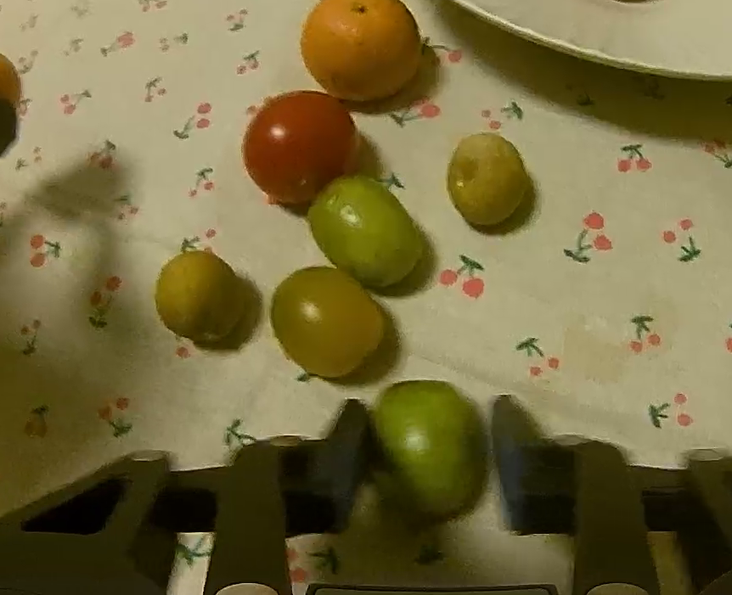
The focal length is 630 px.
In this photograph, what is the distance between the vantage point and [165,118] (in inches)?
9.43

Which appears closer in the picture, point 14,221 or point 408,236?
point 408,236

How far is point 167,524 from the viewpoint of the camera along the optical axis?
8.4 cm

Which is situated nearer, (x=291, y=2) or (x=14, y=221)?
(x=14, y=221)

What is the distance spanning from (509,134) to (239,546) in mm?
176

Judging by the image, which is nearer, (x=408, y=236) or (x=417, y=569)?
(x=417, y=569)

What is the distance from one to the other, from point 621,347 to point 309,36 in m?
0.15

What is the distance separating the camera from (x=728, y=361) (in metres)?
0.16

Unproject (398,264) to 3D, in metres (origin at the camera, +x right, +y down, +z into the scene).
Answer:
(0.009, -0.009, 0.181)

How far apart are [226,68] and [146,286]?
99mm

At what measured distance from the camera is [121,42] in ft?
0.88

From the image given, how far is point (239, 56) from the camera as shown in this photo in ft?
0.81

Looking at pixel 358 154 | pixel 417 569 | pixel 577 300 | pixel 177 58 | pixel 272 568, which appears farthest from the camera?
pixel 177 58

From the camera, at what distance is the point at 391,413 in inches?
5.36

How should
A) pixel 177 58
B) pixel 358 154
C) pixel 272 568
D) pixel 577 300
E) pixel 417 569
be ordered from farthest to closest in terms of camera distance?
pixel 177 58 → pixel 358 154 → pixel 577 300 → pixel 417 569 → pixel 272 568

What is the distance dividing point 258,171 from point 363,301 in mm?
58

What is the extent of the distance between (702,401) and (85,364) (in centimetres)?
19.3

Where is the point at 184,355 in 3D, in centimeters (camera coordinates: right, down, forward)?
(-5.7, 1.8, 19.3)

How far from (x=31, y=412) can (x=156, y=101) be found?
13.3cm

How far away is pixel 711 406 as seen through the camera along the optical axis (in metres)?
0.16

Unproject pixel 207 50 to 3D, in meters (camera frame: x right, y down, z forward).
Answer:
(-0.070, -0.105, 0.253)

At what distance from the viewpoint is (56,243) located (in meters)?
0.22

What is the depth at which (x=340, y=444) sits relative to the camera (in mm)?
115
